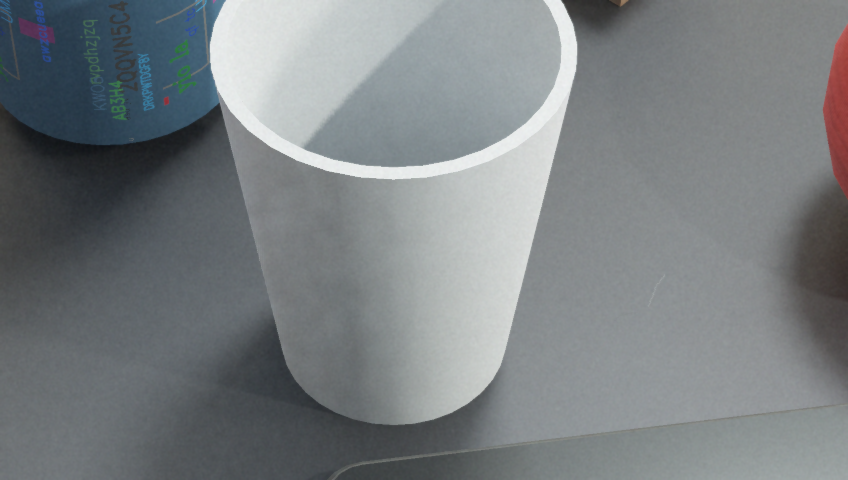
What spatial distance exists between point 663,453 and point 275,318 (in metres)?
0.087

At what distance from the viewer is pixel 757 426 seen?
49.1 centimetres

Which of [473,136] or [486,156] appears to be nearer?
[486,156]

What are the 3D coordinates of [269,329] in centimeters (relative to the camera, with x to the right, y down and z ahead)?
(-3.4, 2.0, 51.9)

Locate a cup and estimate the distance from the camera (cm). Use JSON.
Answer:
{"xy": [397, 242], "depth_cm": 44.5}

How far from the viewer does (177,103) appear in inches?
21.48

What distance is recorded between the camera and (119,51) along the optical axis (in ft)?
1.728

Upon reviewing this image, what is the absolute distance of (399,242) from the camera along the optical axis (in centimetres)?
44.6

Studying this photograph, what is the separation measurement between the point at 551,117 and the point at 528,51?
0.036m

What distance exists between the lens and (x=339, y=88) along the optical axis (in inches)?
19.54

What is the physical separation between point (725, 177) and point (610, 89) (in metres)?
0.039

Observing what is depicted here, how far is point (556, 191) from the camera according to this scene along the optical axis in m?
0.548

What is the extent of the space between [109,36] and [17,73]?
3.0cm

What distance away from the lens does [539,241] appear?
1.762 ft

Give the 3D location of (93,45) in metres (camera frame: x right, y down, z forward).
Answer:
(-0.074, -0.044, 0.524)

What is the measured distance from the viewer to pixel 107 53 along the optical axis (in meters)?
0.526

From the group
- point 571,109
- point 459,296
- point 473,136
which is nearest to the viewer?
point 459,296

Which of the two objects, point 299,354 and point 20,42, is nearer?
point 299,354
